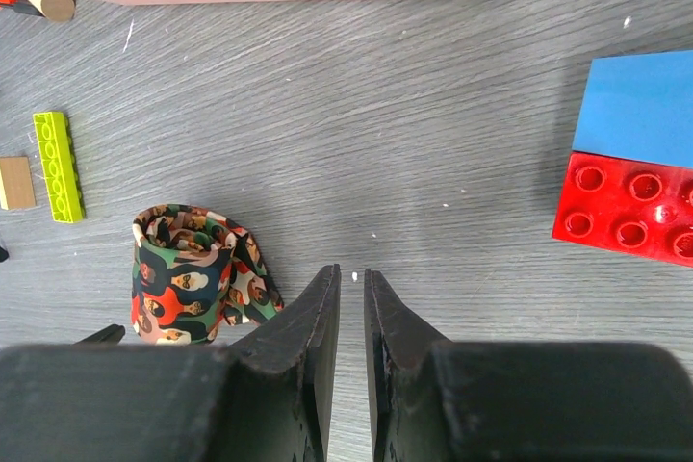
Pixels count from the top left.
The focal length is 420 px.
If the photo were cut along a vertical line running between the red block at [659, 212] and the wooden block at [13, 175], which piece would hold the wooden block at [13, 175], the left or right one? Left.
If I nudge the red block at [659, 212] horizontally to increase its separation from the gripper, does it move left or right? Right.
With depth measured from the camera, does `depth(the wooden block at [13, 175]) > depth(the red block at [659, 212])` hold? Yes.
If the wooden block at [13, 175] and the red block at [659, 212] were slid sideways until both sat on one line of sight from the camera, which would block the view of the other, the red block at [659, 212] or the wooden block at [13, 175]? The red block.
